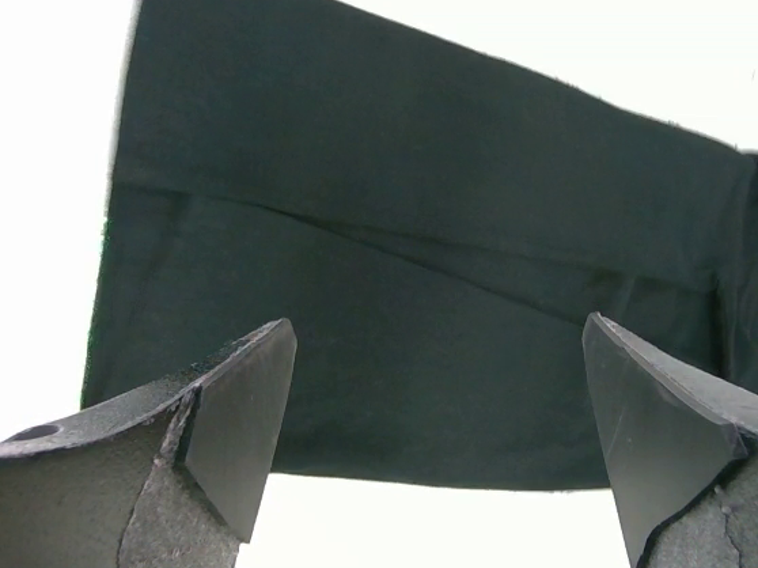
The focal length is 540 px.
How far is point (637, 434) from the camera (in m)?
0.108
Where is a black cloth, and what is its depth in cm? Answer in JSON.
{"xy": [336, 170], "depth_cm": 29.5}
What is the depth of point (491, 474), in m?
0.364
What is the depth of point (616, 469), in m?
0.122
